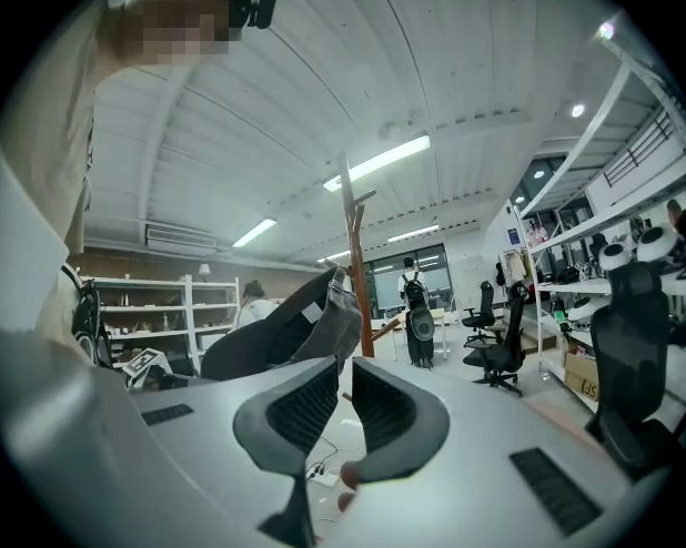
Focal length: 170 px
In this photo, of point (204,328) and point (273,322), the one closer to the camera is point (273,322).
In this photo, of point (333,198) and point (274,250), the one closer to the camera is point (333,198).
In this photo, of point (453,322) and point (391,199), the one closer to the camera is point (391,199).
The segment joining point (204,328) and point (274,250) has a length of 264 centimetres.
The scene depth at point (313,207) is 278 centimetres.
